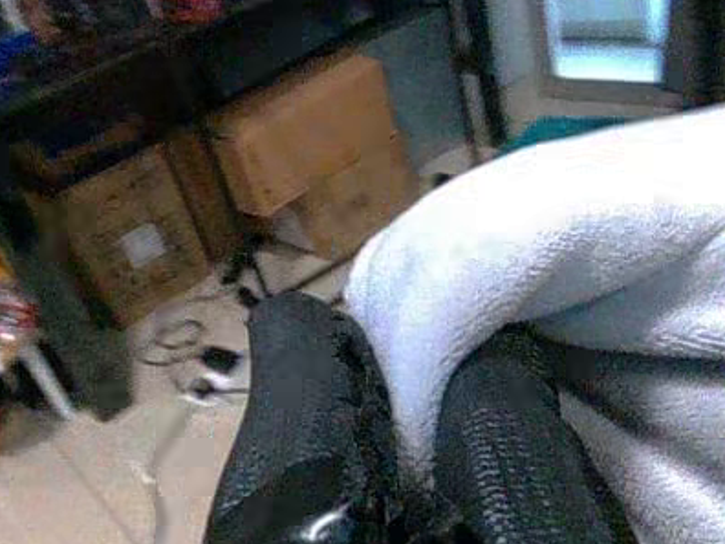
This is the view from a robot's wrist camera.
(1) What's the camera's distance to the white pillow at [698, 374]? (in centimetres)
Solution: 9.0 centimetres
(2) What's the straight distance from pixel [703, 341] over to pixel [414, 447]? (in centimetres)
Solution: 3.9 centimetres
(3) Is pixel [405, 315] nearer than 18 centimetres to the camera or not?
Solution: yes
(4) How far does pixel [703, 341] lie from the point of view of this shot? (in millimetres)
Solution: 88 millimetres
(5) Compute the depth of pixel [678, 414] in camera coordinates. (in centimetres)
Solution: 8.8 centimetres
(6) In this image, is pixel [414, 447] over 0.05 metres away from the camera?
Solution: yes
